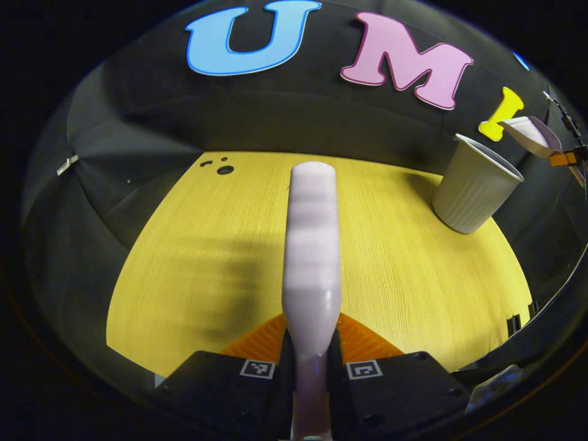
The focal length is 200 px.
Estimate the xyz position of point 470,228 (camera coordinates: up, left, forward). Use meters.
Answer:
(-0.020, -0.469, 0.365)

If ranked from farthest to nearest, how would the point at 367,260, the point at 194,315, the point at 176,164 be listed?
the point at 176,164
the point at 367,260
the point at 194,315

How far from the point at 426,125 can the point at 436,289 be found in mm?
520

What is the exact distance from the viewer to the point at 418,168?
588 mm

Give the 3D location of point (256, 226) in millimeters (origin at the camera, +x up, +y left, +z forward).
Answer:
(-14, 75, 389)

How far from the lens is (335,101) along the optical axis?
426mm

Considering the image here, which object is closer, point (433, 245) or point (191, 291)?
point (191, 291)

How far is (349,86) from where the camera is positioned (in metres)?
0.377

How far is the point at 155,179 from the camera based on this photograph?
0.612 meters

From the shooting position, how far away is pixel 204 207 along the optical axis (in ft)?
1.403

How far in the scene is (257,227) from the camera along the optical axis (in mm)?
388

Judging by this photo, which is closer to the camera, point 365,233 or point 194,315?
point 194,315

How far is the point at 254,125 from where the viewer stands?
521mm

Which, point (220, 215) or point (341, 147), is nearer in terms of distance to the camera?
point (220, 215)

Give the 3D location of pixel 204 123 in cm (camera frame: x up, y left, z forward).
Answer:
(34.1, 28.4, 49.4)

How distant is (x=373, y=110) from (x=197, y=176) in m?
0.552

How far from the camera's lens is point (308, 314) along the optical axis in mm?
92

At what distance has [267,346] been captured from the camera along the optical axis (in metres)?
0.085

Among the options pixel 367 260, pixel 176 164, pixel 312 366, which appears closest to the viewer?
pixel 312 366

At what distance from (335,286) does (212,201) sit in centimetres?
42.2

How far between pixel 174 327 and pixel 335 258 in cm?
29.9

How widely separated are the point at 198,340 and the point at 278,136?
23.88 inches

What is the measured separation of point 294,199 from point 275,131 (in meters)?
0.505
